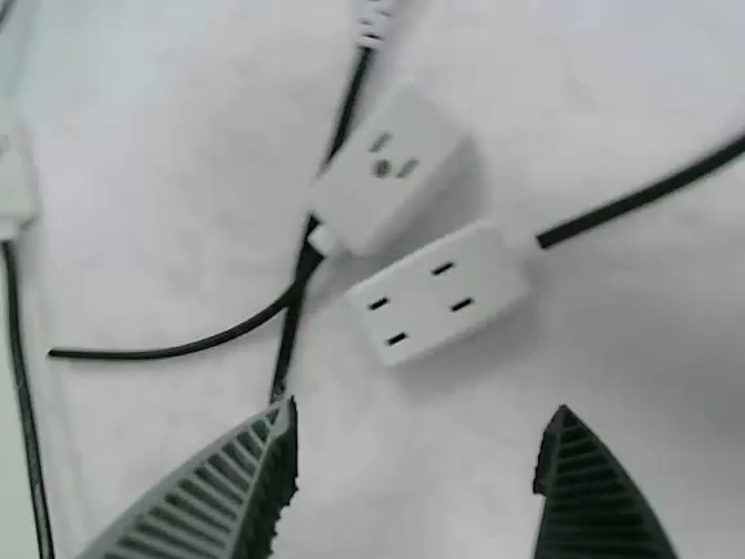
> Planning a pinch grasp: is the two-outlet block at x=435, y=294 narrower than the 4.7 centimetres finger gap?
Yes.
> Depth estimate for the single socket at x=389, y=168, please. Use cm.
17 centimetres, roughly.
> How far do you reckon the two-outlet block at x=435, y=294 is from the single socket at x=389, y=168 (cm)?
Looks like 4 centimetres.
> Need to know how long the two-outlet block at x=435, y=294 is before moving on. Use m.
Around 0.05 metres long.
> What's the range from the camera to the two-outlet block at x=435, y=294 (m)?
About 0.17 metres.
